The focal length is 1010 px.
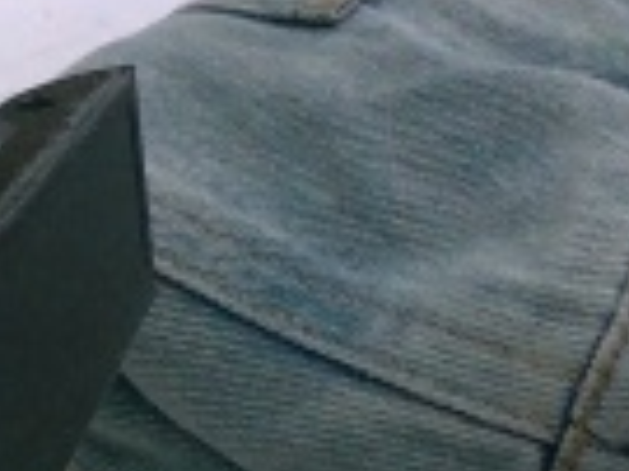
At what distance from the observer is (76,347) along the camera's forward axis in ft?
0.29

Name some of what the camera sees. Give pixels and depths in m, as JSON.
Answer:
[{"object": "folded jeans", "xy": [547, 263], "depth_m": 0.134}]

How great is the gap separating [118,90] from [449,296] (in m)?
0.06

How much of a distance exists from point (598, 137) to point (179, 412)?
72mm

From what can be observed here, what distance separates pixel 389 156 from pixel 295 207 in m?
0.02

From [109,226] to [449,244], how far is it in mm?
62

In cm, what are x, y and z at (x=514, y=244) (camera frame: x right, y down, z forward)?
(2.8, 0.1, 13.9)

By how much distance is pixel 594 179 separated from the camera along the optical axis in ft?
0.46

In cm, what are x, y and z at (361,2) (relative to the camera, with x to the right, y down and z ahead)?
(0.8, -4.0, 17.0)

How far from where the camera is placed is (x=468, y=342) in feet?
0.43

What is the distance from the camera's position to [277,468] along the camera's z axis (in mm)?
143

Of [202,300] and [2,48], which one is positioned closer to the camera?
[202,300]

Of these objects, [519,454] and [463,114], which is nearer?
[519,454]

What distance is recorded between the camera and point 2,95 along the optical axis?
0.24 metres

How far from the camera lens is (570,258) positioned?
0.13 metres

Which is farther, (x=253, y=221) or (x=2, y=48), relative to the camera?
(x=2, y=48)

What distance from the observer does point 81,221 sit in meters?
0.09

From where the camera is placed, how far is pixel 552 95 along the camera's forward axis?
0.15 m
